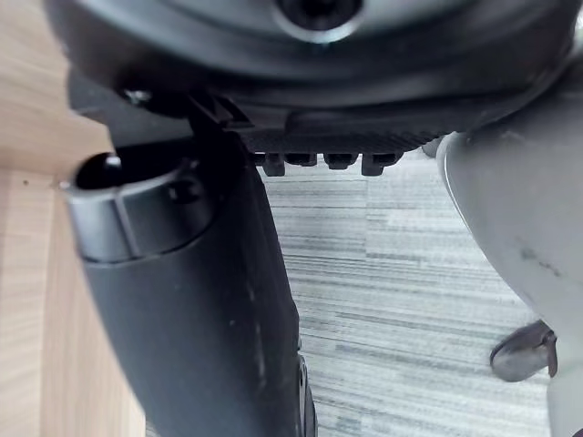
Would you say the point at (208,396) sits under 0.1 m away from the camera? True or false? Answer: true
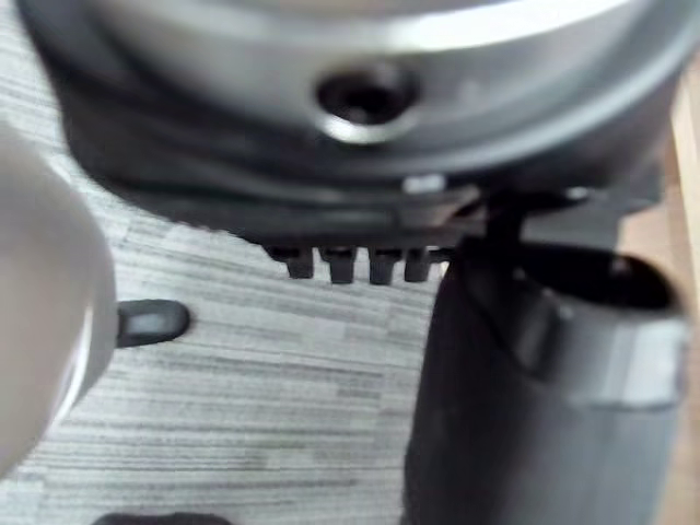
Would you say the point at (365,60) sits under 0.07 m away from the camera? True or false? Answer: true
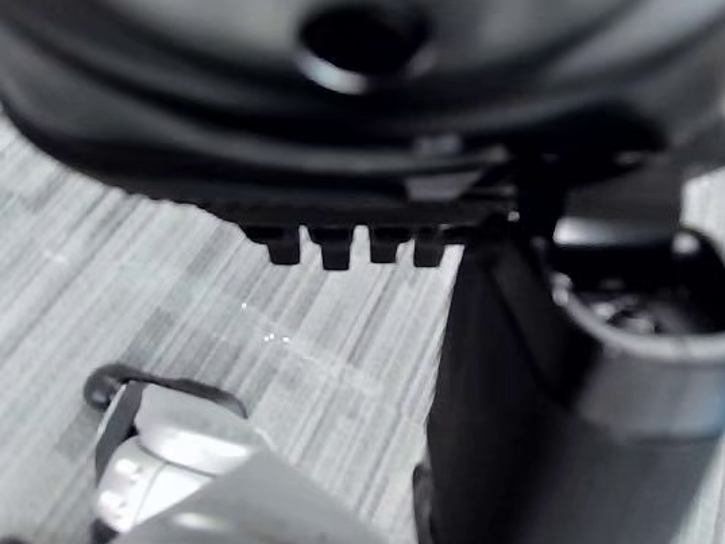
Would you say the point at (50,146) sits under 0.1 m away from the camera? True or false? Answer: true
